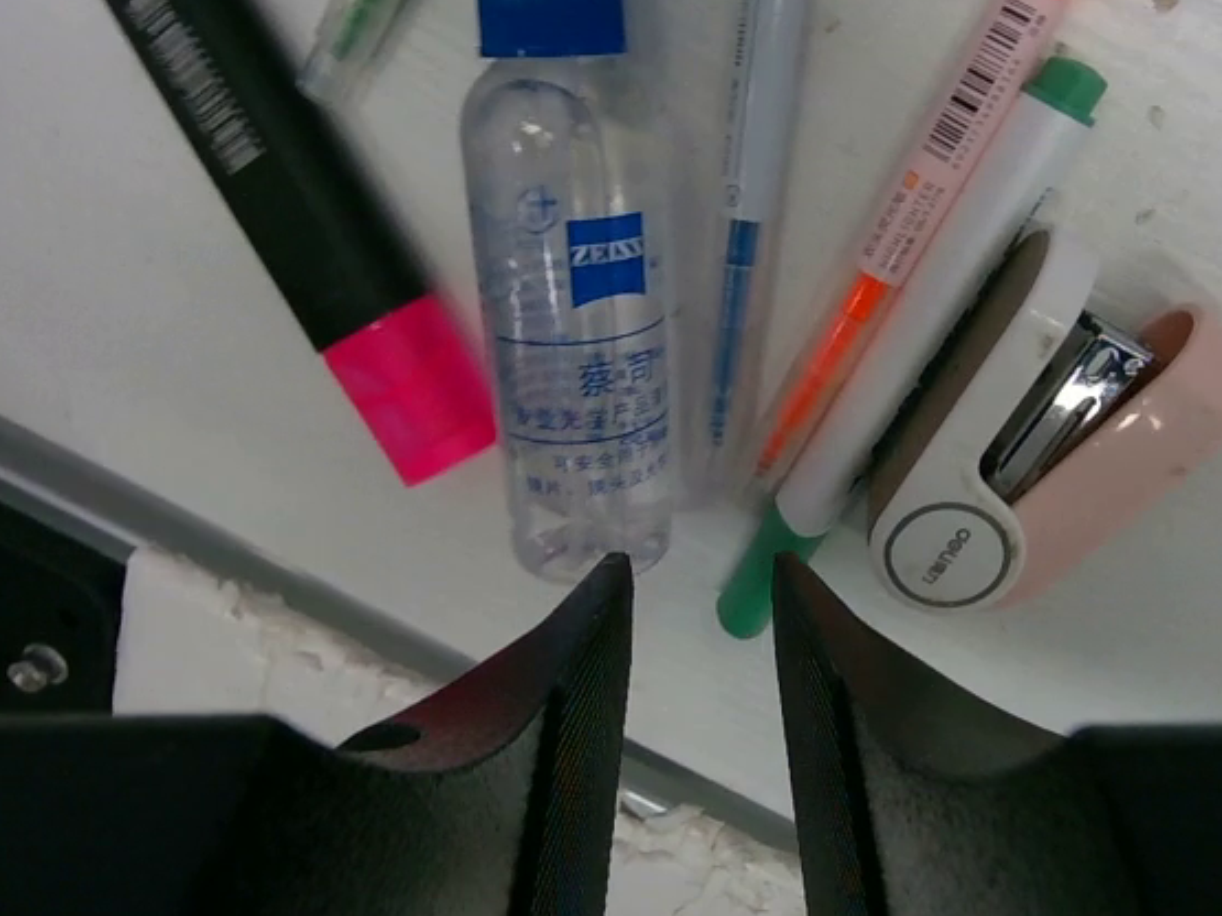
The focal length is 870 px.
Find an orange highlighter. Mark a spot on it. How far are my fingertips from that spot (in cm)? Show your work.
Where the fingertips would meet: at (703, 558), depth ~ 14.9 cm
Orange highlighter: at (1005, 56), depth ~ 13.2 cm
Forward = object depth - fingertip depth = 13.2 - 14.9 = -1.7 cm
Right of the fingertips ~ 4.7 cm
Down from the fingertips ~ -7.9 cm
Distance = sqrt(forward**2 + right**2 + down**2) = sqrt((-1.7)**2 + 4.7**2 + (-7.9)**2) = 9.3 cm
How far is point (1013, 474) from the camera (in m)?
0.141
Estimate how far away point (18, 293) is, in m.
0.193
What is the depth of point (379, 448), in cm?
19.0
